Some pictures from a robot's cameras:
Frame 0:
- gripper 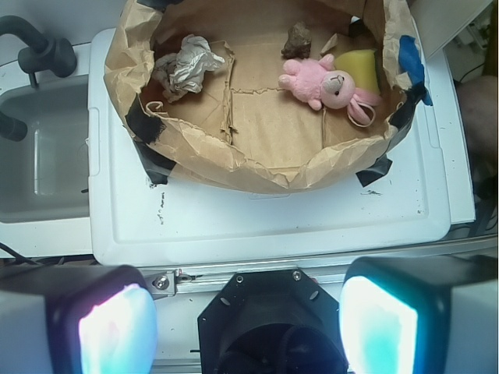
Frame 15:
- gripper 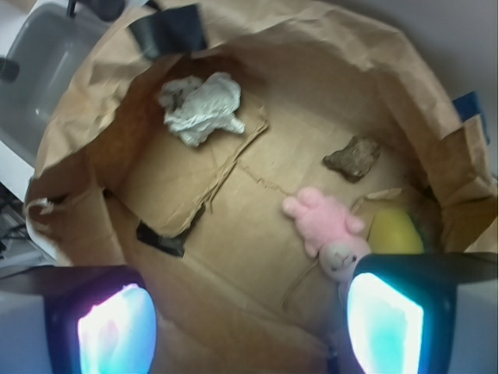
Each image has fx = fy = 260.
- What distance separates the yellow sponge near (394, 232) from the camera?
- 7.1 inches
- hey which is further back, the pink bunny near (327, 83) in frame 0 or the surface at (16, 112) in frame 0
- the surface at (16, 112) in frame 0
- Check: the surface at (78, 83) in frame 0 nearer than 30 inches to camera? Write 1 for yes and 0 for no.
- 1
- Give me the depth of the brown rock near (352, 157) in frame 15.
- 7.5 inches
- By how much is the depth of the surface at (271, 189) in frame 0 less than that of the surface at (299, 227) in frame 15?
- 1.2 inches
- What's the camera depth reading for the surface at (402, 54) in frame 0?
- 7.4 inches
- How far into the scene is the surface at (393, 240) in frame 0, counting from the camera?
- 11.0 inches
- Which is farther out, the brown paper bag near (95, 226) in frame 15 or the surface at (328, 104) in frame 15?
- the surface at (328, 104) in frame 15
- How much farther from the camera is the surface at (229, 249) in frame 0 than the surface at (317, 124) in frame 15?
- 2.5 inches
